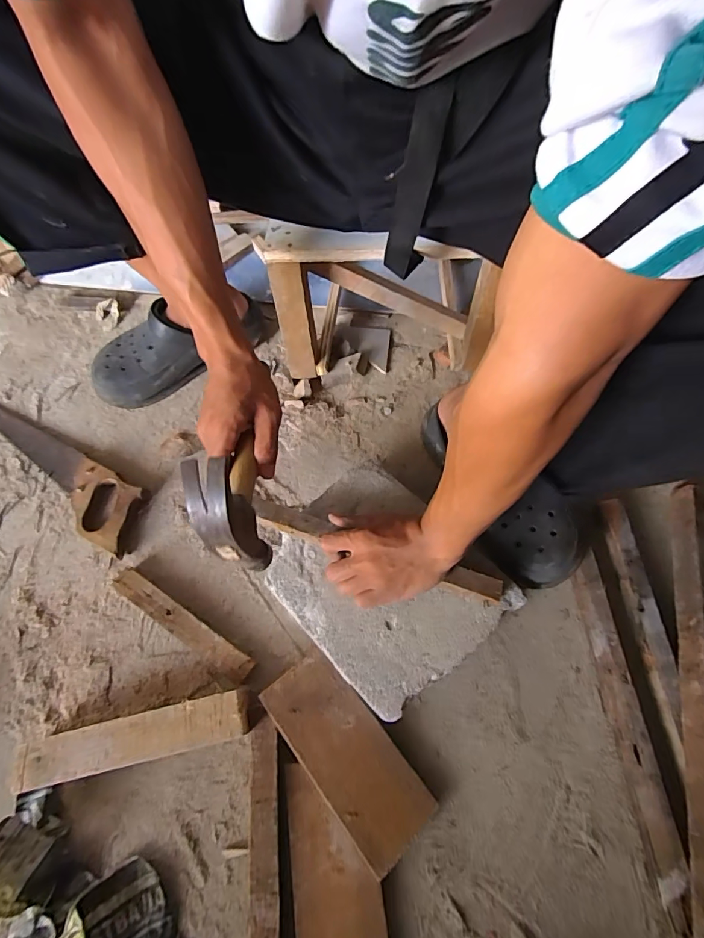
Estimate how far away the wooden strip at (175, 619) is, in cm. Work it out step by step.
Edges: (115, 576), (248, 676)
Physical size ≈ 20.4 cm
Size in pixels = √((248 − 115)² + (676 − 576)²) = 166 px
Focal length ≈ 440 px
Depth = focal length × physical size ÷ size in pixels = 440 × 20.4 ÷ 166 = 54.1 cm
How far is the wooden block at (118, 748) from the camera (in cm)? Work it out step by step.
Edges: (17, 770), (248, 710)
Physical size ≈ 26.0 cm
Size in pixels = √((248 − 17)² + (770 − 710)²) = 239 px
Depth = focal length × physical size ÷ size in pixels = 440 × 26.0 ÷ 239 = 47.9 cm
